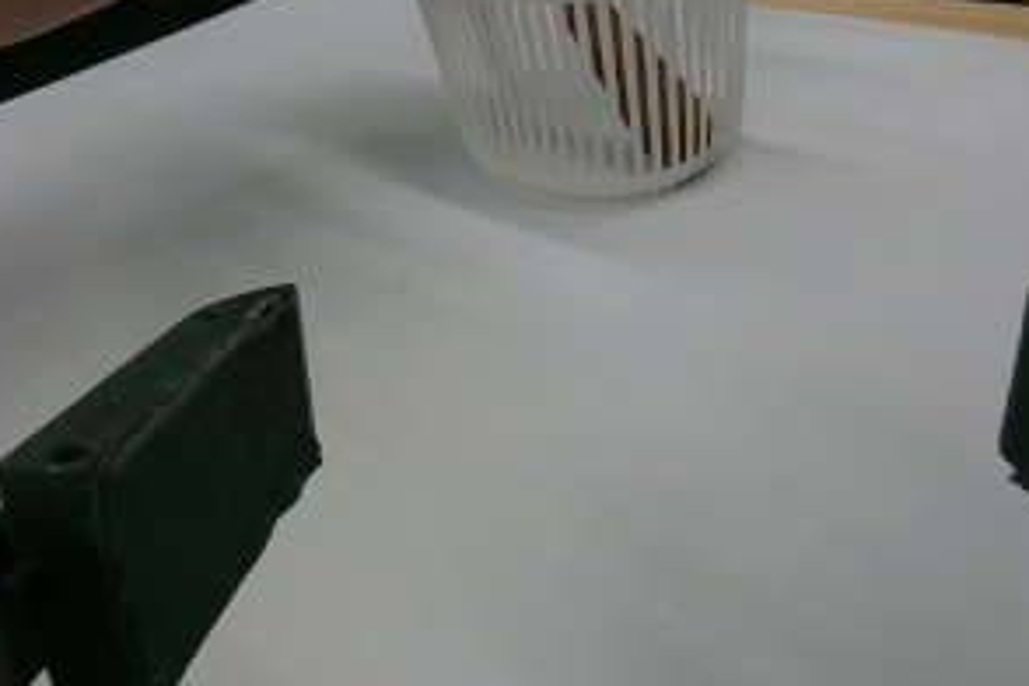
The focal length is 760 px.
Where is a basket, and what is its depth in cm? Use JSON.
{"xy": [589, 47], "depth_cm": 25.8}
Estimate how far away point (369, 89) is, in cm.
43.2
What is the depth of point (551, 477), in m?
0.203
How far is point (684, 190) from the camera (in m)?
0.303
